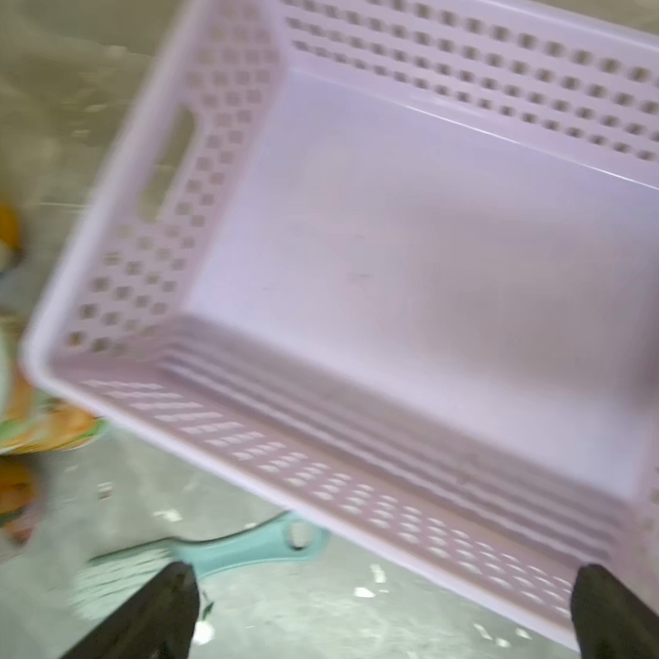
**Question:** From the camera, how far is the basket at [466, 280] in centimetres? Leave out the unit.
**Answer:** 26.4

**Question:** What lateral offset separates the basket from the gripper's fingertips in centimetres? Leave out the unit. Use signs: + is right.
**Answer:** 5.8

**Question:** In the camera on the hand, the basket is how much up or down from the gripper center line in centimetres? Leave out the unit. Use signs: + is down.
**Answer:** -1.1

